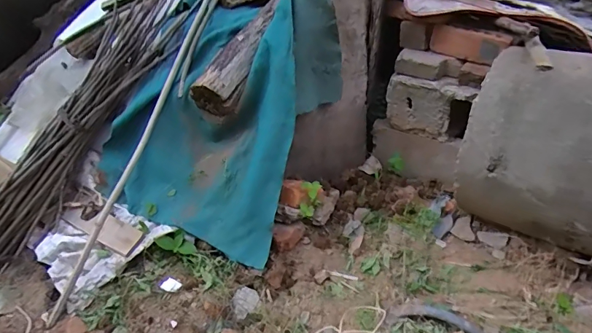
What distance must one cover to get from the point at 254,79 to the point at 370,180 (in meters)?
0.56

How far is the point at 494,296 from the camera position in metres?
1.06

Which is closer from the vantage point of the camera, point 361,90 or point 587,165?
point 587,165

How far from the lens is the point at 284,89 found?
1.19 m

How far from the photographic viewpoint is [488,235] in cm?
122.3

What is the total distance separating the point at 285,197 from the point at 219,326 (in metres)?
0.42

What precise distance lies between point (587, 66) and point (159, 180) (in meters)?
1.24

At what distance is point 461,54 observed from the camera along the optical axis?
126.4 centimetres

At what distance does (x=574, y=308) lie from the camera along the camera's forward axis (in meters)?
1.01

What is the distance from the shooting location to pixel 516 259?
1145 millimetres

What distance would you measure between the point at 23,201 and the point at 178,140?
0.50 metres

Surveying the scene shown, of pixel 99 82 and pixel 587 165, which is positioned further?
pixel 99 82

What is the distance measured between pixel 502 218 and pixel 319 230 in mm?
536

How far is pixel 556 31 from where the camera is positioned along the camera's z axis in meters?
1.13

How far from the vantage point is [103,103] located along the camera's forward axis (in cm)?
135.6

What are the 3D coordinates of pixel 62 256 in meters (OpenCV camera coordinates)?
(-0.689, 0.264, 1.216)

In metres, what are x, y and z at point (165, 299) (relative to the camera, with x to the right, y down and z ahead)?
(-0.351, 0.358, 1.112)

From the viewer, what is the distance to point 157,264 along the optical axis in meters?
1.20

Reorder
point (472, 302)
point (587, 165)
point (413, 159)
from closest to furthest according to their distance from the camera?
1. point (587, 165)
2. point (472, 302)
3. point (413, 159)

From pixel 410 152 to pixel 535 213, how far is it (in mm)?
553

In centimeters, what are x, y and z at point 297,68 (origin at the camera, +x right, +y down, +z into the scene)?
(0.6, -28.2, 117.3)

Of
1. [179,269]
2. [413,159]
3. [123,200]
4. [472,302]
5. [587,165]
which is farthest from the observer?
[413,159]

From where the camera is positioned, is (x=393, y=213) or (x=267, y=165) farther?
(x=393, y=213)
